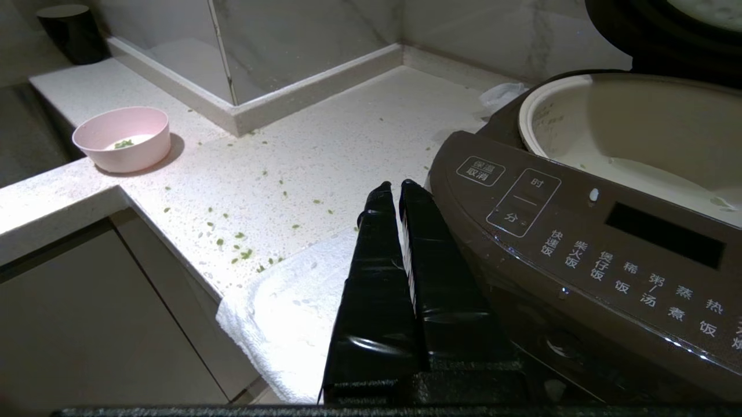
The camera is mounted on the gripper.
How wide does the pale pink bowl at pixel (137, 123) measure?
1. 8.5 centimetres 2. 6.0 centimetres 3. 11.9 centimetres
3
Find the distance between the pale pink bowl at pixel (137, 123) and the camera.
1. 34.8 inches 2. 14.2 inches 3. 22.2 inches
3
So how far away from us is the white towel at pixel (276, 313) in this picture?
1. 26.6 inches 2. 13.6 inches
2
